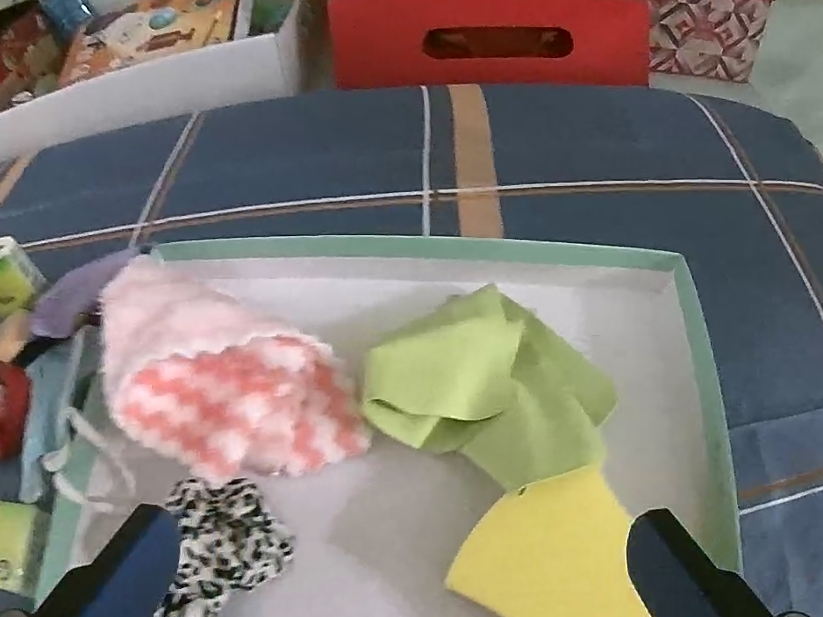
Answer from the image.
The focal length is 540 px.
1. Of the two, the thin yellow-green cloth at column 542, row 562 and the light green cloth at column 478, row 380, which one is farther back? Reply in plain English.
The light green cloth lies farther out.
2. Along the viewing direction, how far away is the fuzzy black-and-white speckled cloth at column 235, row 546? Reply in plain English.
About 198 mm.
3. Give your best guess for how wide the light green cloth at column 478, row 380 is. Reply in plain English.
Something like 96 mm.
